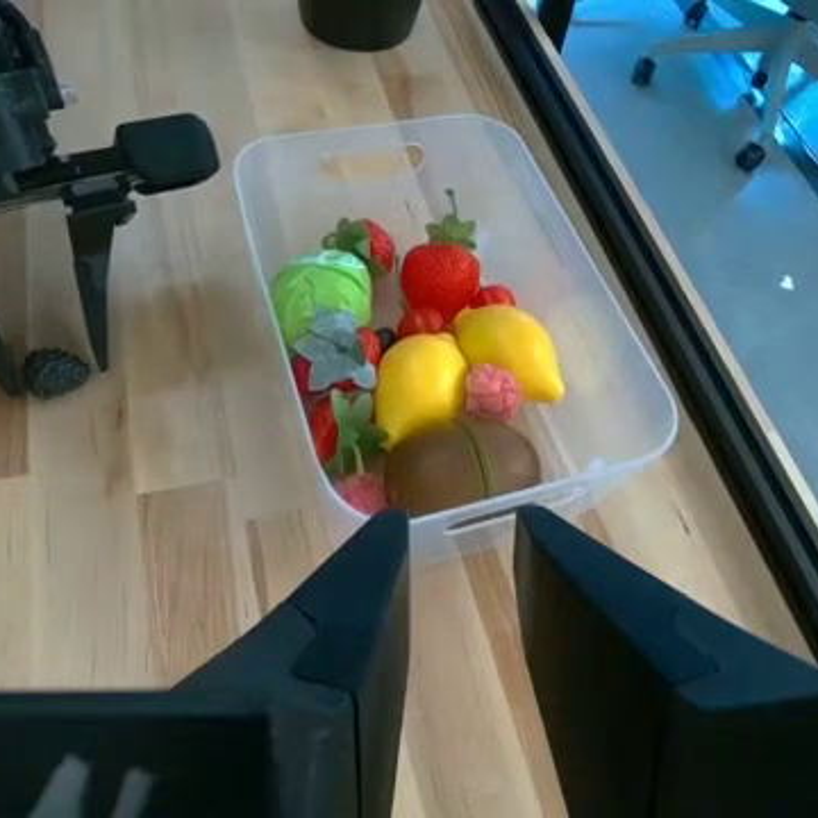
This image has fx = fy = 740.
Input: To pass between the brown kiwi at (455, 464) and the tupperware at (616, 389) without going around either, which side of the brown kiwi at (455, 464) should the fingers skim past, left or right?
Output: Right.
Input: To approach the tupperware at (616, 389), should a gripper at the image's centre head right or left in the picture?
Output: Right.
